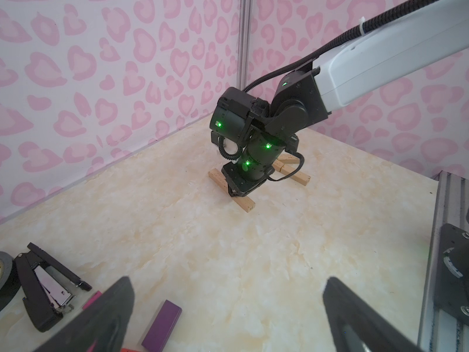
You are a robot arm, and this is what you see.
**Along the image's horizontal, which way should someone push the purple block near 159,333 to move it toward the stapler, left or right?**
left

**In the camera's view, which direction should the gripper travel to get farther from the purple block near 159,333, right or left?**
right

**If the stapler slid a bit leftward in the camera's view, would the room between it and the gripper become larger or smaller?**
larger

